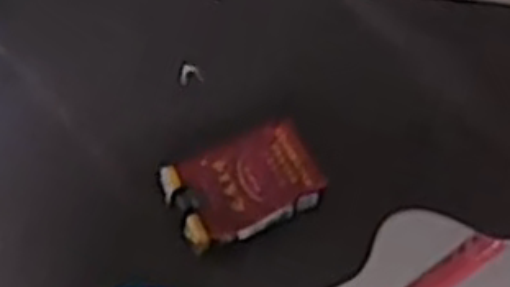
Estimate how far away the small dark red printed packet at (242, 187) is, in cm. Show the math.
Edges: (177, 215), (314, 159)
Actual size: about 8.9 cm
Size in the image = sqrt((314 - 177)^2 + (215 - 159)^2) = 148 px
Focal length: about 1100 px
Depth = focal length * actual size / size in the image = 1100 * 8.9 / 148 = 66.1 cm
